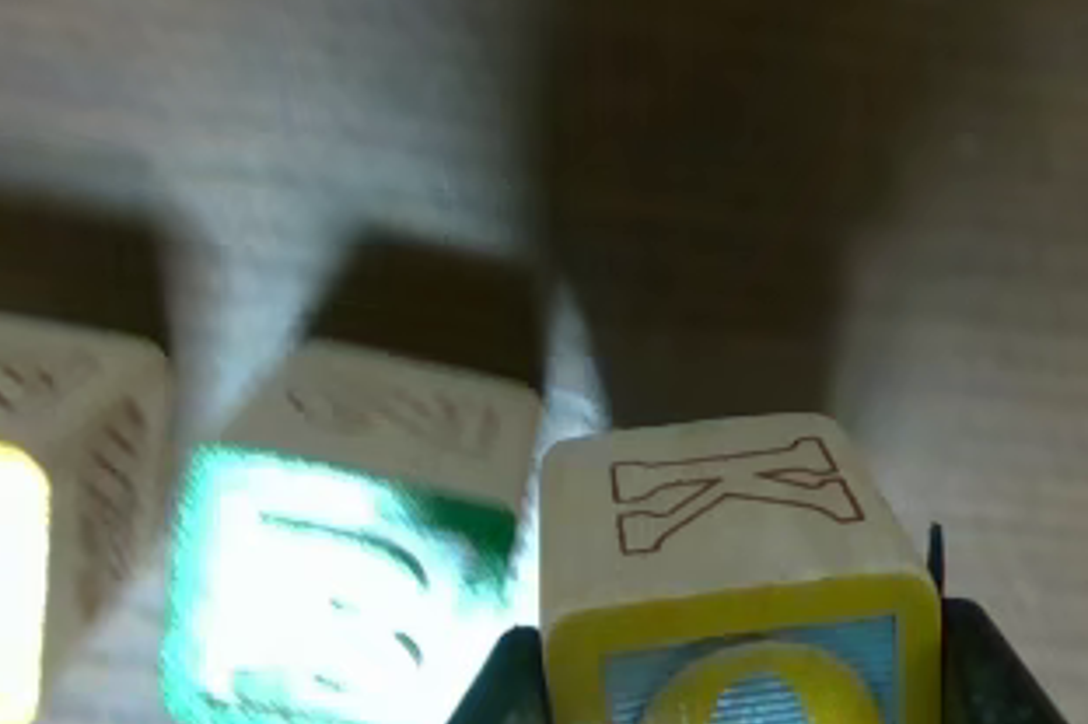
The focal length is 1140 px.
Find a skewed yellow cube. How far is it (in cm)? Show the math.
Location: (736, 592)
Edge pixels: (552, 686), (938, 638)
Size in pixels = sqrt((938 - 552)**2 + (686 - 638)**2) = 389 px
True size ~ 3.0 cm
Distance from the camera = focal length * true size / size in pixels = 1140 * 3.0 / 389 = 8.8 cm
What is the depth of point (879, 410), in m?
0.136
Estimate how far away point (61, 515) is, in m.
0.104
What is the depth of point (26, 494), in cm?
10.0
